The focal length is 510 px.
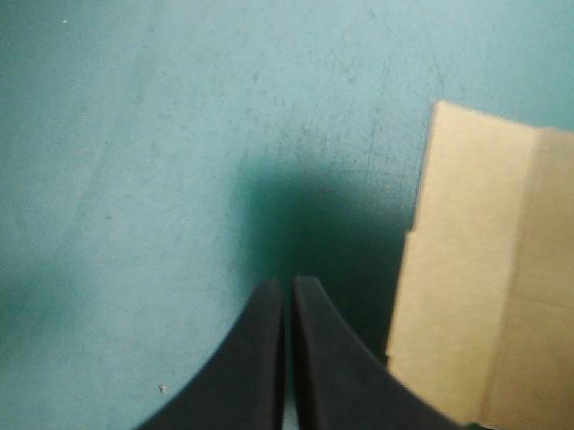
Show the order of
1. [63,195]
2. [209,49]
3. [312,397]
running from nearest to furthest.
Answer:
[312,397] → [63,195] → [209,49]

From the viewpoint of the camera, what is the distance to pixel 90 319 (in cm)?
23.4

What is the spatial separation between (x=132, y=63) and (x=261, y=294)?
0.185 m

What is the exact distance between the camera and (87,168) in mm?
236

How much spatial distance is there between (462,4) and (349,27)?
12.5 cm

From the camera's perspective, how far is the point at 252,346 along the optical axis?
8.8 cm

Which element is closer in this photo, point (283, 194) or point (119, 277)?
point (119, 277)

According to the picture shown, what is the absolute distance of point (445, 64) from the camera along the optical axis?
0.381 metres

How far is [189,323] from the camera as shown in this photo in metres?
0.260

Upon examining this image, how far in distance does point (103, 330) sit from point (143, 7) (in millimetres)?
161

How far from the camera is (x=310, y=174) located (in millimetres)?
307

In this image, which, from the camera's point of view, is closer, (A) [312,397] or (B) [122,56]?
(A) [312,397]

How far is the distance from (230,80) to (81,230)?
0.113 meters

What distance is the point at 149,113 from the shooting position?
25.4 centimetres

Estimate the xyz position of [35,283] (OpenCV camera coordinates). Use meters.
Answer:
(-0.109, 0.030, 0.223)

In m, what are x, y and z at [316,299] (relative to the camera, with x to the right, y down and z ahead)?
(0.006, 0.017, 0.105)

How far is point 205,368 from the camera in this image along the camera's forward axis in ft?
0.269

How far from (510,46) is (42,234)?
0.390 metres

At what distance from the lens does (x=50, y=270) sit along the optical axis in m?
0.226

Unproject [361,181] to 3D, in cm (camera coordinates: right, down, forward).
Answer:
(4.9, -2.2, 32.8)

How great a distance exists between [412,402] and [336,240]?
243 millimetres

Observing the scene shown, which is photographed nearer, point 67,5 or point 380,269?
point 67,5

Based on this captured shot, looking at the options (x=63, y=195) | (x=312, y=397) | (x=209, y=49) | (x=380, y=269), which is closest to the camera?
(x=312, y=397)
